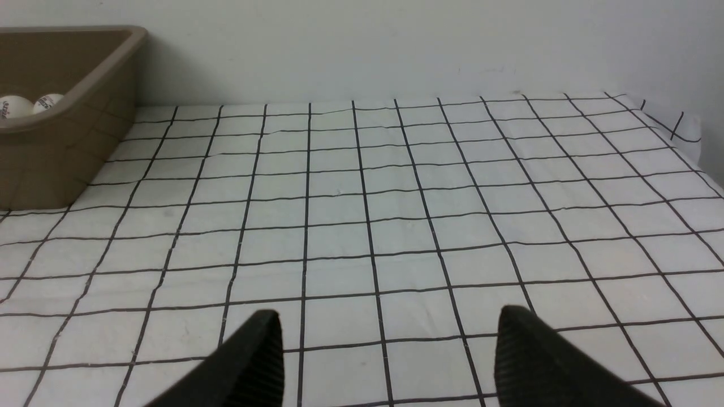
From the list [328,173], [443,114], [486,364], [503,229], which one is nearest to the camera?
[486,364]

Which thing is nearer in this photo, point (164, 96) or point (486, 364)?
point (486, 364)

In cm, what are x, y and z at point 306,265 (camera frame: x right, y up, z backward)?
(-4.8, -3.8, -36.8)

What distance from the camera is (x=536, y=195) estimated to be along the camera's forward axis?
436 millimetres

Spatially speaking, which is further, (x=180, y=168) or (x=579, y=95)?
(x=579, y=95)

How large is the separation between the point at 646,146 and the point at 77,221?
51.4 cm

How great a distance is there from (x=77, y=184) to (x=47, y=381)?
7.67 inches

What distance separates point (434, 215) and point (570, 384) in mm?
335

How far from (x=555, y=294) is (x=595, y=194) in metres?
0.135

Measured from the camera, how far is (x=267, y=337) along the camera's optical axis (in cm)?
10.1

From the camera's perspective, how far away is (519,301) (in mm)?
338

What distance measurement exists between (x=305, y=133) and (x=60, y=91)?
26.3cm

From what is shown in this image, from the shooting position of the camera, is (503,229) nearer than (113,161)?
Yes

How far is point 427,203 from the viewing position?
42.8cm

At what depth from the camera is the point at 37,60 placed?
527mm

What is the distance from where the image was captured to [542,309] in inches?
13.08

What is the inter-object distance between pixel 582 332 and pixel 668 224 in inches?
5.82

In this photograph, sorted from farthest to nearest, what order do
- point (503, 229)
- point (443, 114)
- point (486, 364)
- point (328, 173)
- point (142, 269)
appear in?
point (443, 114) > point (328, 173) > point (503, 229) > point (142, 269) > point (486, 364)

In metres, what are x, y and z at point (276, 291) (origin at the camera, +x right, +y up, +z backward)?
(-0.065, -0.053, -0.346)

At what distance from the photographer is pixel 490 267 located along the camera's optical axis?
364 millimetres

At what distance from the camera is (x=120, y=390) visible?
28.6 centimetres

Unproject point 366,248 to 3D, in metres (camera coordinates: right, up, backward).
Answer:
(-0.005, -0.027, -0.382)

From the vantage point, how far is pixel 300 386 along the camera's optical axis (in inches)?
11.31
